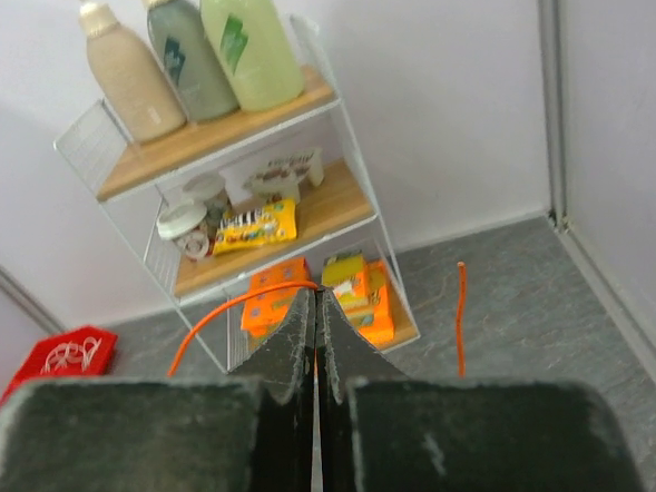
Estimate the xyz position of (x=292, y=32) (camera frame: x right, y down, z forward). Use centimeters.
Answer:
(-5.4, -32.0, 64.9)

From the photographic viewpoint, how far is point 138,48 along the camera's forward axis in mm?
532

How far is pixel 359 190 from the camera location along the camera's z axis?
611 mm

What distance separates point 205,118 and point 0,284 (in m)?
0.768

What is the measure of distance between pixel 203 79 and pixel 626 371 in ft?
2.092

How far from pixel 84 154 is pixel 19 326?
73.3cm

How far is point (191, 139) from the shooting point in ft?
1.713

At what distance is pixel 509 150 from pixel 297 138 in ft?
1.239

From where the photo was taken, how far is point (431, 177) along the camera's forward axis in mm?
813

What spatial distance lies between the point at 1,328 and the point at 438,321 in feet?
3.138

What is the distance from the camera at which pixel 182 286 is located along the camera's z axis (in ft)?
1.917

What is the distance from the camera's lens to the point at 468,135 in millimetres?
765

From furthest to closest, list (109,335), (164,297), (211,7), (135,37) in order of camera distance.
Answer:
(164,297) → (109,335) → (135,37) → (211,7)

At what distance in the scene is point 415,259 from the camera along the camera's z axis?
84.3 centimetres

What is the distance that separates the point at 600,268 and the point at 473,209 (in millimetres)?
246

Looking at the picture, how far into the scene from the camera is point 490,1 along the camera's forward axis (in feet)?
2.106

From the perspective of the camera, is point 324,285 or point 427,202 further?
point 427,202

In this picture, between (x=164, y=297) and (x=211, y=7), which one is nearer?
(x=211, y=7)

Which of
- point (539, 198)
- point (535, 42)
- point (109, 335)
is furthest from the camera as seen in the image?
point (109, 335)

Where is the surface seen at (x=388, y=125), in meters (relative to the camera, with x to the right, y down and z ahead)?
(0.104, -0.210, 0.757)

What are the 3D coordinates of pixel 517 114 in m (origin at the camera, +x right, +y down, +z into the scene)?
(0.321, -0.224, 0.739)

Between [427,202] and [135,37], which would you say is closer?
[135,37]

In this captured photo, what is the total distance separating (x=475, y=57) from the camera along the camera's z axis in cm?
68.9
